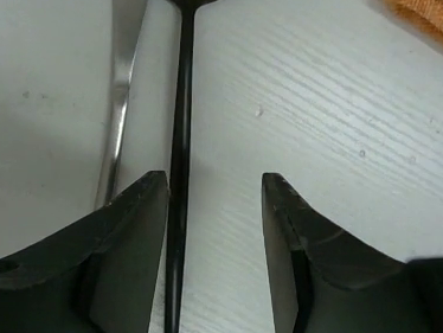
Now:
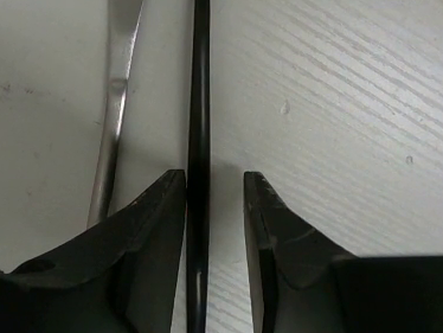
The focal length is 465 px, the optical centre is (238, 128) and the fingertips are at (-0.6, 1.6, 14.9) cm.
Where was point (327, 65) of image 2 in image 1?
[293, 76]
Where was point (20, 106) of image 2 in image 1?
[37, 110]
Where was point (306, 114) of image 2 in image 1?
[276, 116]
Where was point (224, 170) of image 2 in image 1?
[204, 171]
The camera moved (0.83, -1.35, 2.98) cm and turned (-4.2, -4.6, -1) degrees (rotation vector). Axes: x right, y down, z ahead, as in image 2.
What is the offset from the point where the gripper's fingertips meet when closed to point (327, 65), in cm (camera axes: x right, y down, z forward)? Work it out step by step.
Match in image 1: (293, 76)
Lens distortion: small
Corrected for the turn = (293, 76) rotated by (4.2, 4.6, 1) degrees = (333, 42)
Parallax in y = 42 - 65 = -23 px
Pixels from centre = 42 - 128 = -86 px
Depth = (focal length × move down - pixels from centre × move ahead) / parallax = (465 × (-1.35) - (-86) × 2.98) / (-23) = (-627.75 - (-256.28)) / (-23) = -371.47 / (-23) = 16.2 cm
Right of the camera = (x - centre x) × depth / focal length = (327 - 238) × 16.2 / 465 = 3.1 cm
Down from the camera = (y - centre y) × depth / focal length = (65 - 128) × 16.2 / 465 = -2.2 cm
From the fingertips = (right, down, depth) - fingertips = (3.1, -2.2, 16.2) - (-0.6, 1.6, 14.9) = (3.7, -3.8, 1.3) cm
Between the fingers? no
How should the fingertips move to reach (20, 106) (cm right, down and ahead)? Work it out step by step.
Match in image 1: (37, 110)
Lens distortion: small
Corrected for the turn = (37, 110) rotated by (4.2, 4.6, 1) degrees = (80, 74)
Parallax in x = 80 - 20 = 60 px
Pixels from centre = 80 - 238 = -158 px
Depth = (focal length × move right - pixels from centre × move ahead) / parallax = (465 × 0.83 - (-158) × 2.98) / 60 = (385.95 - (-470.84)) / 60 = 856.79 / 60 = 14.3 cm
Right of the camera = (x - centre x) × depth / focal length = (20 - 238) × 14.3 / 465 = -6.7 cm
Down from the camera = (y - centre y) × depth / focal length = (106 - 128) × 14.3 / 465 = -0.7 cm
From the fingertips = (right, down, depth) - fingertips = (-6.7, -0.7, 14.3) - (-0.6, 1.6, 14.9) = (-6.1, -2.3, -0.6) cm
Between the fingers? no
